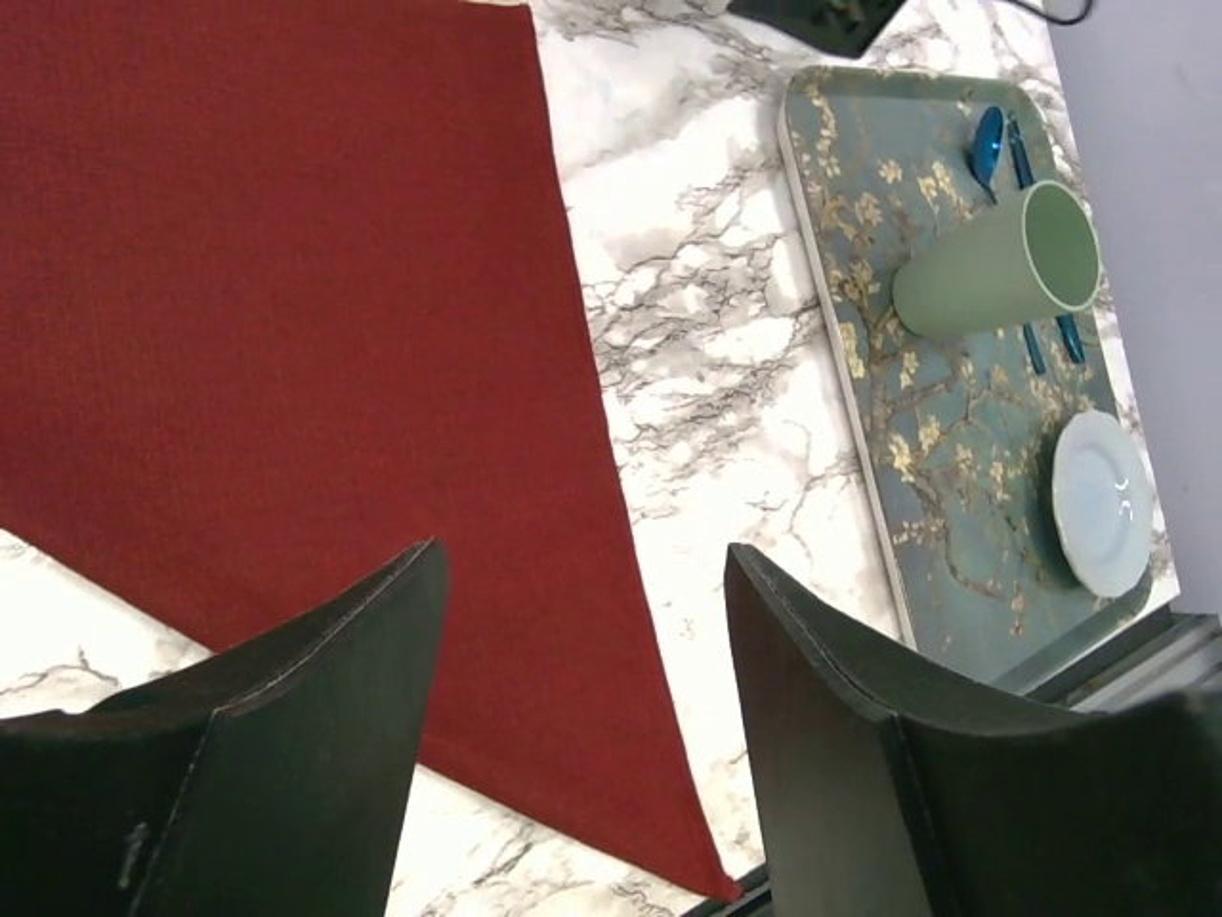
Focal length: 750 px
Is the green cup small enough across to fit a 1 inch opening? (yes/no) no
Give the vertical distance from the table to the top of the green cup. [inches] approximately 4.5 inches
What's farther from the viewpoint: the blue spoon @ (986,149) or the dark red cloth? the blue spoon
